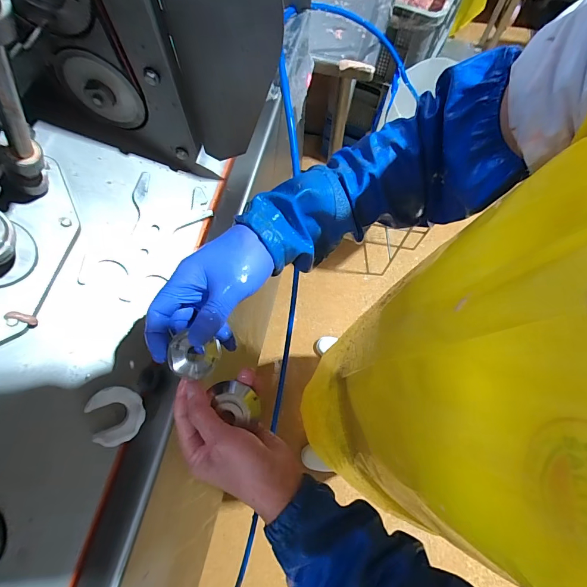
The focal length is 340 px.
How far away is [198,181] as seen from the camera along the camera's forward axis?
1.807ft

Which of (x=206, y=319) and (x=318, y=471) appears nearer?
(x=206, y=319)

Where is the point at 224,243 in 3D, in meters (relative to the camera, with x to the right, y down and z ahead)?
(-0.065, -0.047, 0.322)

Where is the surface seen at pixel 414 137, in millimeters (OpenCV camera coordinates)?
(123, -159, 349)

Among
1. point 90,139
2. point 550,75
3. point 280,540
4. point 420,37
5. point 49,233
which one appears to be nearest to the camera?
point 550,75

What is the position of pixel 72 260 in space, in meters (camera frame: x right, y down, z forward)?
(-0.283, -0.042, 0.441)

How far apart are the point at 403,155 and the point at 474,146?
0.07 meters

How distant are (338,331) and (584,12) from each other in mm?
1283

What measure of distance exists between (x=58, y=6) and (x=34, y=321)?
1.107 ft

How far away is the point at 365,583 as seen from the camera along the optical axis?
0.27 m

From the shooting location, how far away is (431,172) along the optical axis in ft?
1.22

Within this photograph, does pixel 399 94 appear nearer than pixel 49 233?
No

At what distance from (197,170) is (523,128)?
1.459 ft

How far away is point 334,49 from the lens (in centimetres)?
87.9

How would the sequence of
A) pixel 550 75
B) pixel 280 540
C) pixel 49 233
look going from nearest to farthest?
pixel 550 75 < pixel 280 540 < pixel 49 233

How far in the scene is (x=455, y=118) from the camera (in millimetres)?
319

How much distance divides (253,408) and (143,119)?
16.00 inches

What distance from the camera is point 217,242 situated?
0.33 m

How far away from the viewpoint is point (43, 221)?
16.40 inches

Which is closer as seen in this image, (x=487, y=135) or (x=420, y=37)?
(x=487, y=135)

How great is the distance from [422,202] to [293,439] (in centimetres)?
112.0

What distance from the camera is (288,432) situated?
131.1 cm

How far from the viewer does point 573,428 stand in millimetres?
175
